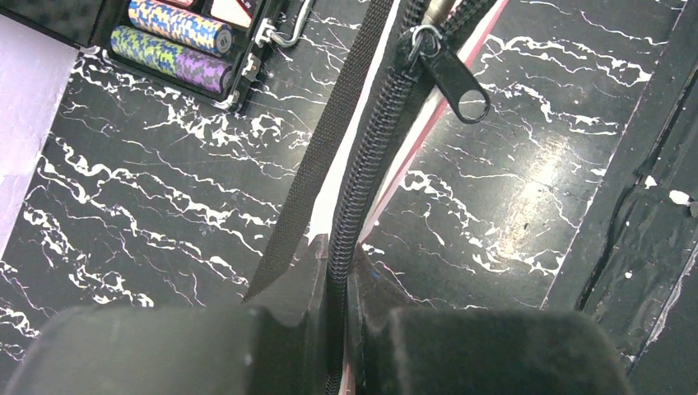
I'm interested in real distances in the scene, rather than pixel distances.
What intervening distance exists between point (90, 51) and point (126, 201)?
0.659 feet

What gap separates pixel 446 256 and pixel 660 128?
0.25 m

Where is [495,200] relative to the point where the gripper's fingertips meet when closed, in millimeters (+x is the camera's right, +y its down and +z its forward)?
(169, -19, 238)

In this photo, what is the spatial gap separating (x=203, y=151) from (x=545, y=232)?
421mm

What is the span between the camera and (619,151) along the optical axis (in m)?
0.36

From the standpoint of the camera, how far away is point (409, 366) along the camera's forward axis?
0.03 metres

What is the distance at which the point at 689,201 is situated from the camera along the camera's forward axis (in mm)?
349

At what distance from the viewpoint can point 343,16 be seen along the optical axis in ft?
1.42

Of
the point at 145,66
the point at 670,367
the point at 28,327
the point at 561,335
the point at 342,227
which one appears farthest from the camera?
the point at 28,327

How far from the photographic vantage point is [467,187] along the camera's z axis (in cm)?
39.5

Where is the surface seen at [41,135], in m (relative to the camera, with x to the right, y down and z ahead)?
(-0.447, -0.098, 0.524)

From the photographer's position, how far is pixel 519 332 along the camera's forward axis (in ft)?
0.11

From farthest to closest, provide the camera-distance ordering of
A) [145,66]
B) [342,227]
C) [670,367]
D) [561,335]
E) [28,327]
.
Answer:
[28,327]
[145,66]
[670,367]
[342,227]
[561,335]

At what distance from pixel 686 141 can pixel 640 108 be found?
0.05 m

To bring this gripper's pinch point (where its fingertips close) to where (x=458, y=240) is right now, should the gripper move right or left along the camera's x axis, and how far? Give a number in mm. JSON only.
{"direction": "right", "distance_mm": 130}

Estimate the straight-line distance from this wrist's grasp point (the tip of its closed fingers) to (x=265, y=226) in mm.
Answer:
312

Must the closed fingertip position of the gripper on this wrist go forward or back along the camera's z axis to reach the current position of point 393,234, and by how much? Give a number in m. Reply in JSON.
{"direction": "forward", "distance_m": 0.262}

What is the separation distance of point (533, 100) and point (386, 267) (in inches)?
9.56

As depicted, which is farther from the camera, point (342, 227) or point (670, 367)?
point (670, 367)

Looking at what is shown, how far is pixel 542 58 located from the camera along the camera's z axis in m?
0.38

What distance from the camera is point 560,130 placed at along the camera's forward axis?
37.5 centimetres

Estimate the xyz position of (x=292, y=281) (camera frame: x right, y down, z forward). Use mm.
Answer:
(-13, 21, 95)

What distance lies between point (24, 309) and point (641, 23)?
873mm

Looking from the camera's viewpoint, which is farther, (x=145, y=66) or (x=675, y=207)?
(x=145, y=66)

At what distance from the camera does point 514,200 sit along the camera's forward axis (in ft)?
1.26

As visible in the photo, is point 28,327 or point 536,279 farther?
point 28,327

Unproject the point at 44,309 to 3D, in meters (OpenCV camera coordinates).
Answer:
(-0.441, 0.160, 0.522)
